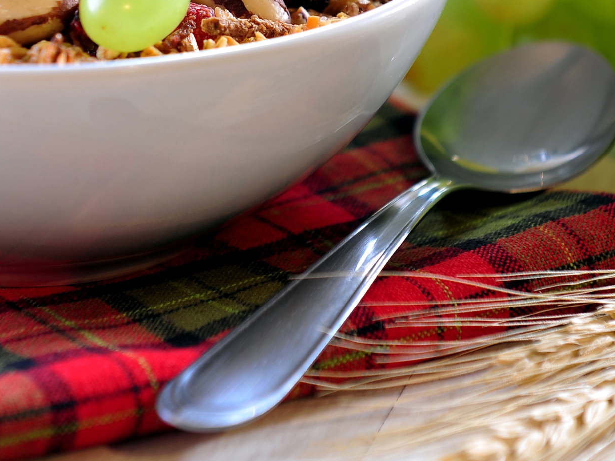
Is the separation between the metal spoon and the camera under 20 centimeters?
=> no
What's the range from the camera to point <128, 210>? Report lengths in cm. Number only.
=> 27.4
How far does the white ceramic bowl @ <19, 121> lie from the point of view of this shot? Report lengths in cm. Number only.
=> 25.9
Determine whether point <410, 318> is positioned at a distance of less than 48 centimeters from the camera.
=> yes
